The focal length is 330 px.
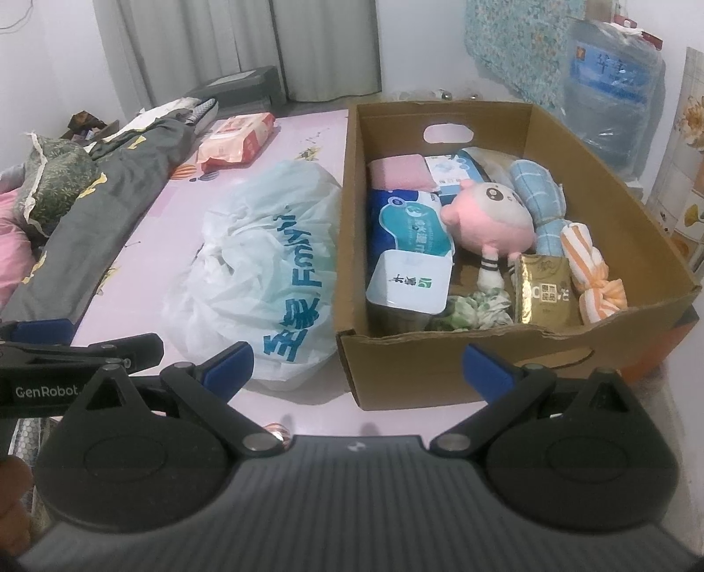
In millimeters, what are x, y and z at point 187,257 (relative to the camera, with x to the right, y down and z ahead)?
(-231, -20, 405)

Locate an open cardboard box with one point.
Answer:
[572, 352]

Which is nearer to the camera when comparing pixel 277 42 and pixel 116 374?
pixel 116 374

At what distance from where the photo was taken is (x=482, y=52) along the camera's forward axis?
1458 millimetres

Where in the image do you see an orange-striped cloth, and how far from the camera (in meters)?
(590, 273), 0.267 meters

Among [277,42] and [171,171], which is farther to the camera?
[277,42]

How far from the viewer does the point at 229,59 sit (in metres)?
1.948

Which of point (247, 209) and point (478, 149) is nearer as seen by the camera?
point (247, 209)

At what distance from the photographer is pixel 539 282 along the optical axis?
0.268m

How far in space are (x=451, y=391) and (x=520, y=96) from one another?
157.0 cm

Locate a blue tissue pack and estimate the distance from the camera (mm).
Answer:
(409, 225), 326 mm

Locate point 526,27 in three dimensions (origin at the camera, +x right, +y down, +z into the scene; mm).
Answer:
(732, -1060, 981)

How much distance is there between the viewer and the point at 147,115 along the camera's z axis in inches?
30.33

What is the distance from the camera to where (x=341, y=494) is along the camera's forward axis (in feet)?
0.142

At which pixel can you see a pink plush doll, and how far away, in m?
(489, 220), 0.295 m

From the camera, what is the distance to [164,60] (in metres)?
1.887

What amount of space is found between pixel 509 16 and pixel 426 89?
921 millimetres

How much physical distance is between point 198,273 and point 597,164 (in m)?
0.429

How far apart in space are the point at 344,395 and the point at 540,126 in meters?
0.442

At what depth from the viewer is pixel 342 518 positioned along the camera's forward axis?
3.8cm

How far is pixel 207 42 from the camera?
1836mm
